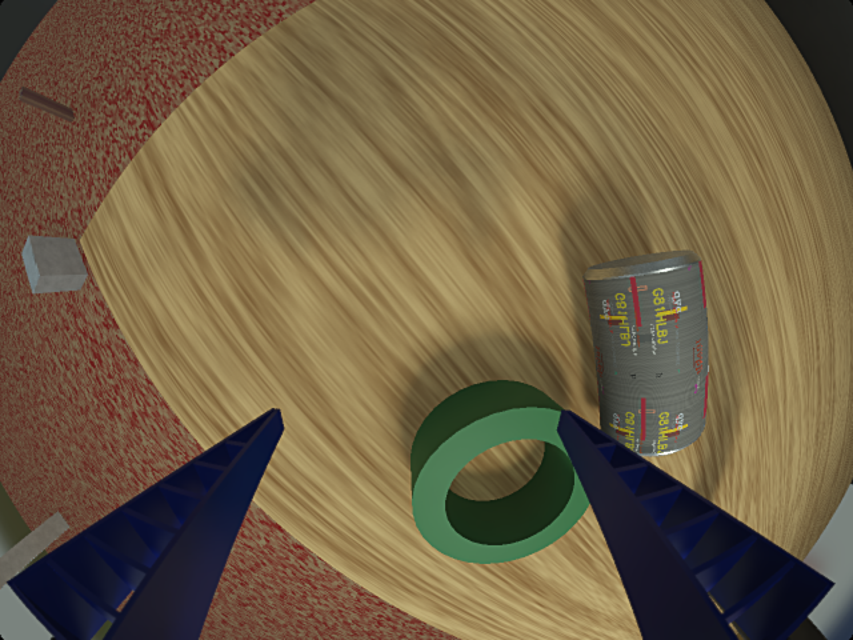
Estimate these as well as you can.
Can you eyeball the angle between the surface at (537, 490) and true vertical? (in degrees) 0
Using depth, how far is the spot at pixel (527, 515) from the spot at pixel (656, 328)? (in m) 0.141
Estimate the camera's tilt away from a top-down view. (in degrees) 7
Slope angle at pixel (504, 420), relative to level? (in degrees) 0
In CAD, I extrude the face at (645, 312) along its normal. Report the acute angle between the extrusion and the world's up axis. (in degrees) 43
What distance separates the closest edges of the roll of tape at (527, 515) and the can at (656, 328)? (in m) 0.013
